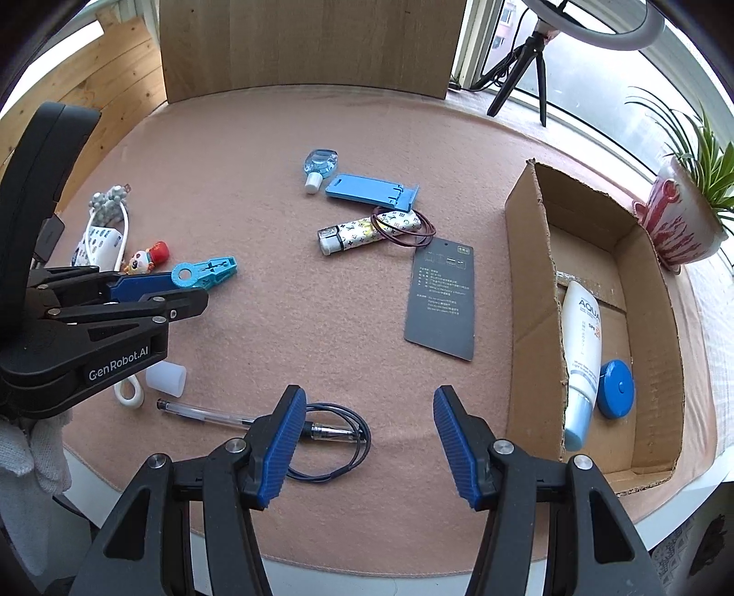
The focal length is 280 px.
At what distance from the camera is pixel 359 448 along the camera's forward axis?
6.11 inches

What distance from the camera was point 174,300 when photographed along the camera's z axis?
136mm

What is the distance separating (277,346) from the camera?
179 millimetres

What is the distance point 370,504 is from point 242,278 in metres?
0.180

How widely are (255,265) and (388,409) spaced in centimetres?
14.2

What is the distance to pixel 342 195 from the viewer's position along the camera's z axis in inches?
8.79

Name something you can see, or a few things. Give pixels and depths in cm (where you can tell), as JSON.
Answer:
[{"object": "coiled dark cable", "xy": [340, 452]}, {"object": "cardboard box", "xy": [532, 294], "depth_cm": 16.7}, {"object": "blue round case", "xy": [617, 389]}, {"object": "pen", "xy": [202, 411], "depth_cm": 15.5}, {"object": "potted plant", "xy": [684, 220]}, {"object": "sunscreen tube", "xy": [581, 353], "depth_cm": 15.1}]

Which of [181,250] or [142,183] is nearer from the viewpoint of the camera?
[181,250]

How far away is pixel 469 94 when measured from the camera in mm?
378

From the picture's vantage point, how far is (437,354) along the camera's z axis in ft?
0.606

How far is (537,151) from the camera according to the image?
12.15 inches

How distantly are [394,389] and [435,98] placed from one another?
45.0cm

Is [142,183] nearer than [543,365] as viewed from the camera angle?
No

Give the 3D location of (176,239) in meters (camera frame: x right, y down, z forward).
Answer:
(-0.176, -0.072, 0.208)

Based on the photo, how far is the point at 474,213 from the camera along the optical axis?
239mm

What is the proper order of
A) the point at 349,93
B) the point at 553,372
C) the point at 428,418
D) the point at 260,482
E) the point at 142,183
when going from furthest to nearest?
the point at 349,93
the point at 142,183
the point at 428,418
the point at 553,372
the point at 260,482

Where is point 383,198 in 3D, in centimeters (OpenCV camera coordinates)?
(1.2, -10.0, 22.0)

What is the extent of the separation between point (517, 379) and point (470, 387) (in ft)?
0.109
